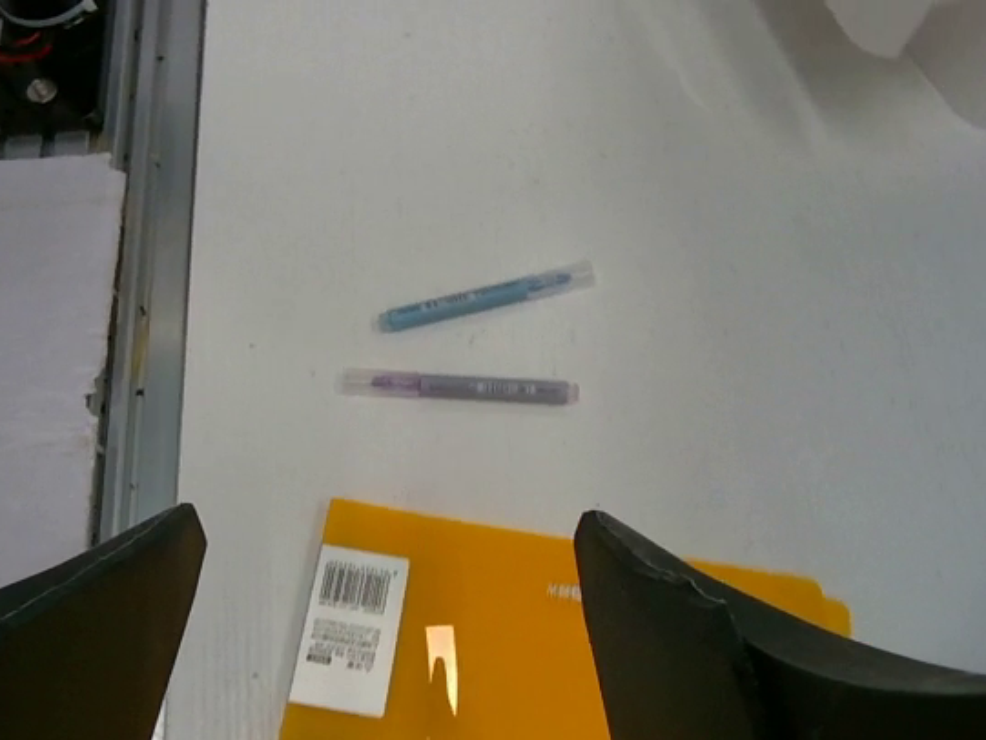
In 'from the camera, the purple pen seen at [403, 383] is on the ___ of the blue pen seen at [569, 277]', which option is incorrect, right or left? -> right
If a crop box centered on the blue pen seen at [569, 277] were slid until it was centered on the purple pen seen at [403, 383], would it slide left or right? -> left
